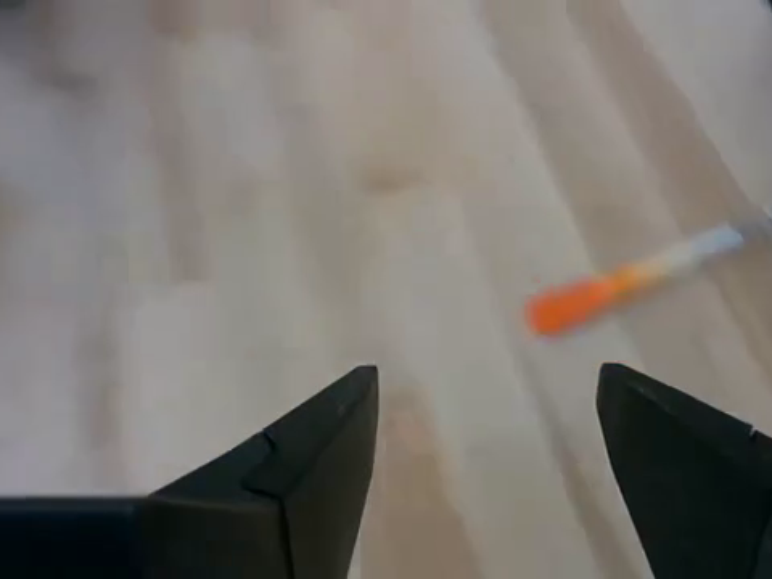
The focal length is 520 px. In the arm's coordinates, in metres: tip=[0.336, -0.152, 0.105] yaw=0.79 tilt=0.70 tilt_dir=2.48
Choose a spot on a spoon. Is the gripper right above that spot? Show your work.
Spoon: at (679, 256)
Going straight down, the gripper lands at: (495, 433)
Gap right in the picture ≈ 0.084 m
Gap up in the picture ≈ 0.077 m
Picture right, in the arm's axes = (cos(yaw), sin(yaw)) = (cos(0.79), sin(0.79)) = (0.704, 0.710)
Picture up, in the arm's axes = (-sin(yaw), cos(yaw)) = (-0.710, 0.704)
Move = gap right × picture right + gap up × picture up = 0.084 × (0.704, 0.710) + 0.077 × (-0.710, 0.704) = (0.004, 0.114) m
Goal = tip + move = (0.336, -0.152) + (0.004, 0.114) = (0.340, -0.038) m
Length of the move = √(0.004² + 0.114²) = 0.114 m
Lined up (within 0.02 m)? 0.114 ≥ 0.02, so no
